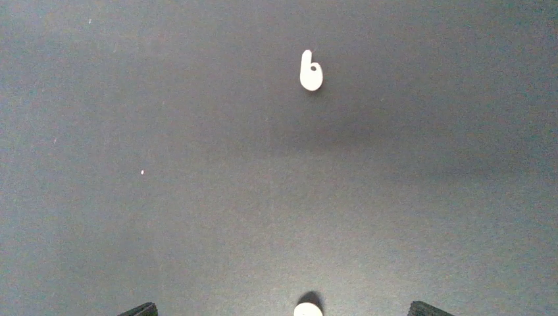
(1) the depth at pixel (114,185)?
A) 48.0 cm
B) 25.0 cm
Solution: B
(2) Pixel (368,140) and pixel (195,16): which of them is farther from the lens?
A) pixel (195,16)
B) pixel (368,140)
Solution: A
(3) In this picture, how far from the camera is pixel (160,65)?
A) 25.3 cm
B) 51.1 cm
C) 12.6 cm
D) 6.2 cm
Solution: A
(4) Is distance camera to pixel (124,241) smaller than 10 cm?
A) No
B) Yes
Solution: A
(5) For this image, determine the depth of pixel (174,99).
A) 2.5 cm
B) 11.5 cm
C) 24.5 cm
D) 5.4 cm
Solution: C
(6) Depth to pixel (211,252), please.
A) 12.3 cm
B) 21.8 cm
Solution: B
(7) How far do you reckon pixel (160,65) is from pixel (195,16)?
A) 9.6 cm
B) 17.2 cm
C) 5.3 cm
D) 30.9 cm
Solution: C
